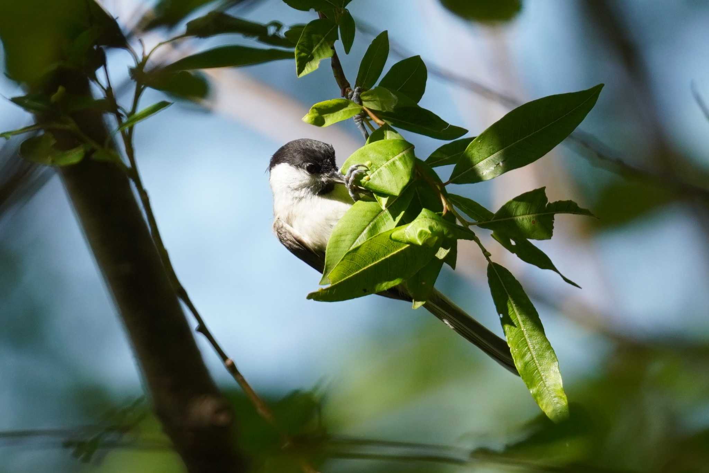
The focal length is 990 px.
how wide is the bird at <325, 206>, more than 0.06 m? nope
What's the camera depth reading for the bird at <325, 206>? 0.329 m.
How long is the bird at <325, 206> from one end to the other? I'd say 0.110 m.
